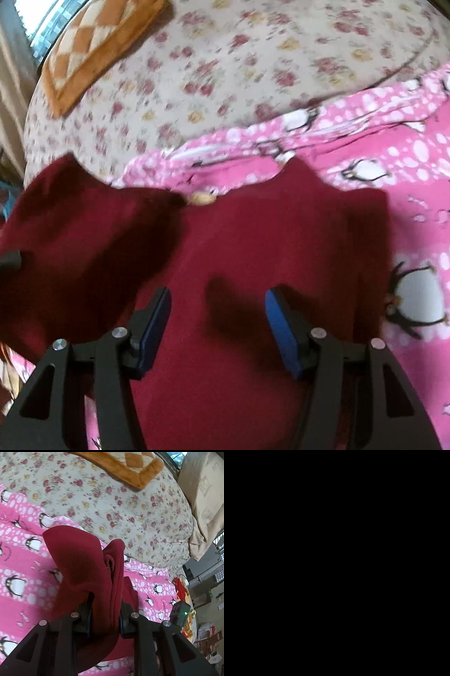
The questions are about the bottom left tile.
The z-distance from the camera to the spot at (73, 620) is 2.7 inches.
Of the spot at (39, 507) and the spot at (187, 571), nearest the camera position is the spot at (39, 507).
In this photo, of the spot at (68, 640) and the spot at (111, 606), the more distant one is the spot at (111, 606).
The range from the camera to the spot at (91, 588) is 3.6 inches.
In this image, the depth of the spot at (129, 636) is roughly 2.6 inches.
